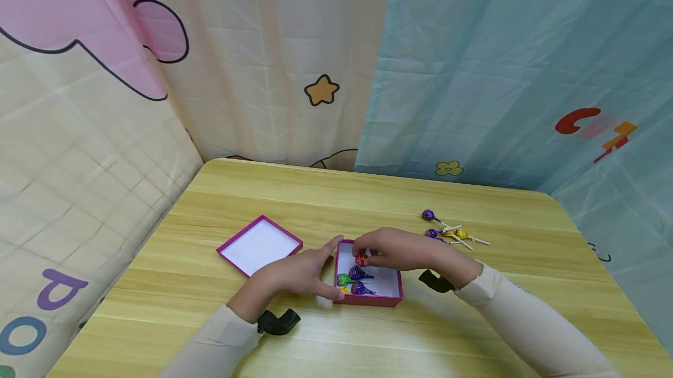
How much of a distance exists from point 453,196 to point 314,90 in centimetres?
47.2

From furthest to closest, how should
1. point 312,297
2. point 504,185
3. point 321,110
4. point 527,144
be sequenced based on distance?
point 504,185
point 527,144
point 321,110
point 312,297

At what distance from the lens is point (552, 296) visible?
0.504 m

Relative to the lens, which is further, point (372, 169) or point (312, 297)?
point (372, 169)

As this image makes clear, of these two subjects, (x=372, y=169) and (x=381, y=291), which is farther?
(x=372, y=169)

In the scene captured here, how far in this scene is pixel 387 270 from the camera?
507 mm

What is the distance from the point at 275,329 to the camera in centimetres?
35.9

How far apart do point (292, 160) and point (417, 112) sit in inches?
14.98

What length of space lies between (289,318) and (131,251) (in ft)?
1.270

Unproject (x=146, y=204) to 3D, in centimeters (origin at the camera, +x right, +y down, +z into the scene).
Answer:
(-42.3, 3.7, 53.7)

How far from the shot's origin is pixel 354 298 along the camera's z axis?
1.464 feet

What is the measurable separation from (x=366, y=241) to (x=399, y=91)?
375 mm

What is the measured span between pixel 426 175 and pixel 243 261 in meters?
0.596

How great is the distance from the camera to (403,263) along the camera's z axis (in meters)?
0.372

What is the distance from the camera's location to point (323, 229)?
0.554m

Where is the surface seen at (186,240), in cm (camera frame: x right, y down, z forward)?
(-31.8, 11.8, 51.2)

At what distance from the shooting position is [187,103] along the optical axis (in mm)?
611

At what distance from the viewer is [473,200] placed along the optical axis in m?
0.664

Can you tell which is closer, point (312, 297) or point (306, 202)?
point (312, 297)

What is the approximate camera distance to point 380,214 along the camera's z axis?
1.958 feet

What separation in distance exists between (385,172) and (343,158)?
14.0 centimetres

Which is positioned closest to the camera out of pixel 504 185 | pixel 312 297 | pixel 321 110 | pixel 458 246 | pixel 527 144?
pixel 312 297

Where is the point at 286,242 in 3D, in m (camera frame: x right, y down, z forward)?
(-0.109, 0.121, 0.505)
